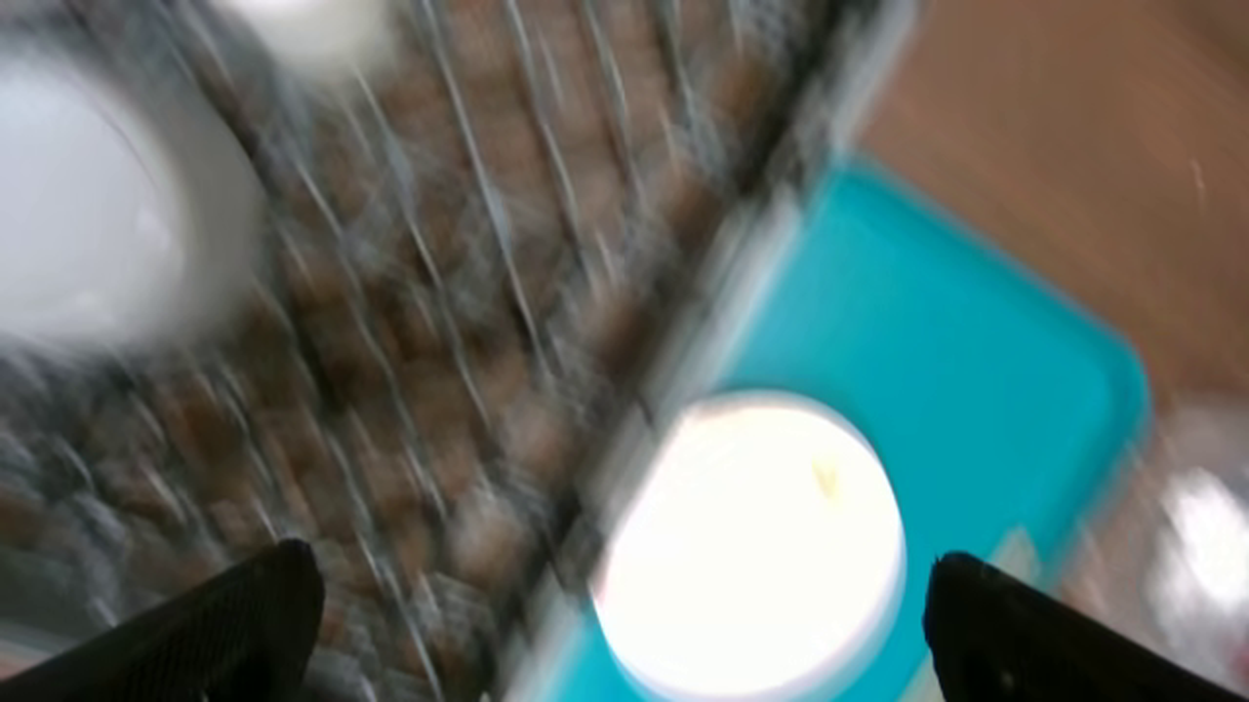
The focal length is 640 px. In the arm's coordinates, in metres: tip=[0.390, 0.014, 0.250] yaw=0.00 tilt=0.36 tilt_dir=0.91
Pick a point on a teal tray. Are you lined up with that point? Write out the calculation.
Teal tray: pixel (908, 330)
Spot straight below the gripper: (519, 334)
Error right in the image ≈ 0.233 m
Error up in the image ≈ -0.003 m
Image right, in the arm's axes = (cos(yaw), sin(yaw)) = (cos(0.00), sin(0.00)) = (1.000, 0.000)
Image up, in the arm's axes = (-sin(yaw), cos(yaw)) = (0.000, 1.000)
Move = error right * image right + error up * image up = 0.233 * (1.000, 0.000) + (-0.003) * (0.000, 1.000) = (0.233, -0.003) m
New position = tip + move = (0.390, 0.014) + (0.233, -0.003) = (0.623, 0.011) m
Length of the move = sqrt(0.233^2 + (-0.003)^2) = 0.233 m
Lined up (within 0.02 m)? 0.233 >= 0.02, so no
